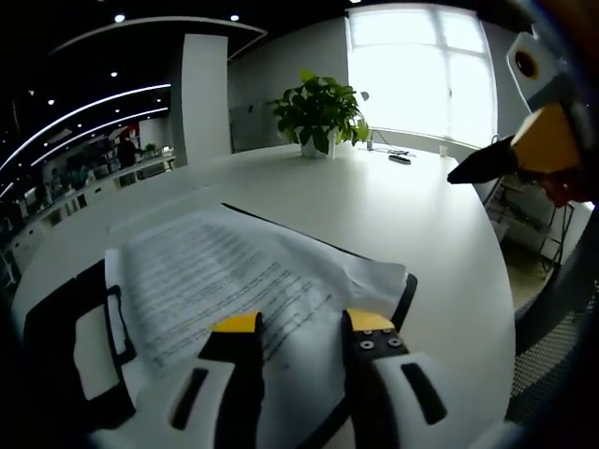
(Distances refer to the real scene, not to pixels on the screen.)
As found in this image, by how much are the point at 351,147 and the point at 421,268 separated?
3.572ft

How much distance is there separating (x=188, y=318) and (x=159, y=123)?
6.90m

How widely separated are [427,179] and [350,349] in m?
0.57

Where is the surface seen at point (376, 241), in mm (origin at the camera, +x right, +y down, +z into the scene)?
(85, 19, 212)

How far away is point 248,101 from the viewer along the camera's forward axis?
2940 mm

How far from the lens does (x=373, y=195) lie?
347mm

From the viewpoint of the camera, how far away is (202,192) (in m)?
0.40

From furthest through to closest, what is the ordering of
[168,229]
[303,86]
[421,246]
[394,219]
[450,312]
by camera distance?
[303,86], [394,219], [168,229], [421,246], [450,312]

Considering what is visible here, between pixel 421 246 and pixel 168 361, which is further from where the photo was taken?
pixel 421 246

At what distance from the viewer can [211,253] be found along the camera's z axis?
0.18 m

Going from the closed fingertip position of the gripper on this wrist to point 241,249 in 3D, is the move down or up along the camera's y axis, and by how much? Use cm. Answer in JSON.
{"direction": "up", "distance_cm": 3.4}

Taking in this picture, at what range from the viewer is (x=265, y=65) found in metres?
2.48

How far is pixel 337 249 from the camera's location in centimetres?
20.1

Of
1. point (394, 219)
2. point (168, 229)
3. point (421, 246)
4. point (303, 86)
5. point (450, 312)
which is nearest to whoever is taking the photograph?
point (450, 312)

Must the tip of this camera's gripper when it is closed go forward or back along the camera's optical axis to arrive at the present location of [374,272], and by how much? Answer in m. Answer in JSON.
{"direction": "forward", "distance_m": 0.032}

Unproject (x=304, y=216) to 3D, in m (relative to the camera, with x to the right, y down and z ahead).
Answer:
(0.004, -0.011, 0.274)

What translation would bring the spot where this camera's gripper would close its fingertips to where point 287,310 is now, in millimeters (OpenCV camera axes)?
(-13, -2, 7)

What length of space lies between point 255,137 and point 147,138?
14.140ft

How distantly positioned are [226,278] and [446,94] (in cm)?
241.8

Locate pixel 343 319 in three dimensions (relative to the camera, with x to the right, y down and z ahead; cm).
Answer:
(2.5, 5.6, 10.5)

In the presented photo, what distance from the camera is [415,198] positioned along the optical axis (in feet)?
1.10

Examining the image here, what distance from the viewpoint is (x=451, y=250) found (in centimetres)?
18.6

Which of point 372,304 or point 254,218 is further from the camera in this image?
point 254,218

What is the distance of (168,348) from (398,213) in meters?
0.32

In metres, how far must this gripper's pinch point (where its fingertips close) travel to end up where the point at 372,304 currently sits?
0.04

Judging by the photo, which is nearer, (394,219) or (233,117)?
(394,219)

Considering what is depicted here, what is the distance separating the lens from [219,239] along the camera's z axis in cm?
20.7
